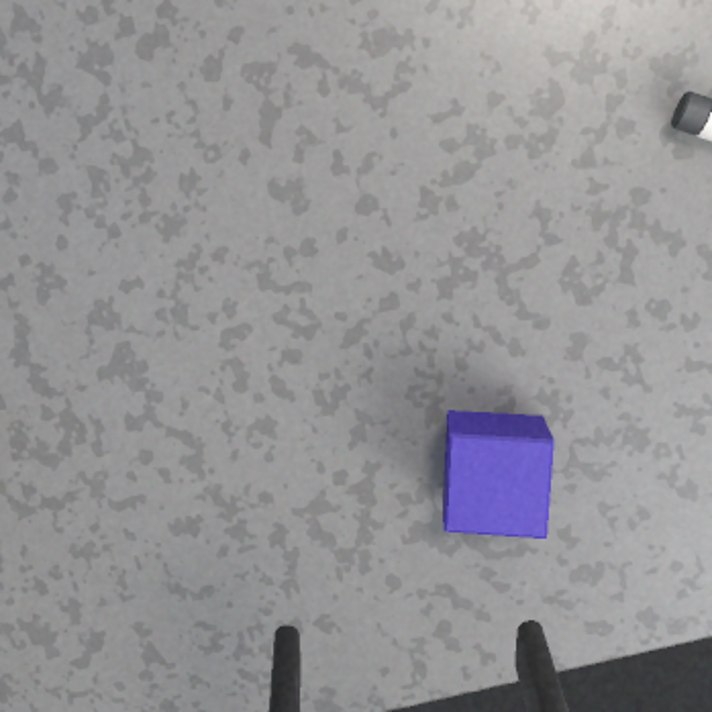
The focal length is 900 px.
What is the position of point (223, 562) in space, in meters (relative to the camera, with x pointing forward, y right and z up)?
(0.428, -0.063, -0.098)

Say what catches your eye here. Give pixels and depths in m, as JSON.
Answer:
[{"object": "cube", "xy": [496, 474], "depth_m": 0.365}]

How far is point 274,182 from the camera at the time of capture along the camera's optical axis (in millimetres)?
393

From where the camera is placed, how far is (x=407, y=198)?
1.279ft

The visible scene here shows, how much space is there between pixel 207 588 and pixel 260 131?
215 millimetres

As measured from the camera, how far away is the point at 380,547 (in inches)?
16.52

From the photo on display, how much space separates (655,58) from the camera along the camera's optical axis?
14.60 inches

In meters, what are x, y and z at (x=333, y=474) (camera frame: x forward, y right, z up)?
(0.415, -0.011, -0.054)

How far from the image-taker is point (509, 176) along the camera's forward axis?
0.38 m

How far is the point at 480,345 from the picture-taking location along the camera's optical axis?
39.9cm

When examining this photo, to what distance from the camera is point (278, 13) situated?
38.0cm

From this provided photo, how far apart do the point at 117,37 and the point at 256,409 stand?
0.576 feet

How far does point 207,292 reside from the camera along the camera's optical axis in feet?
1.33
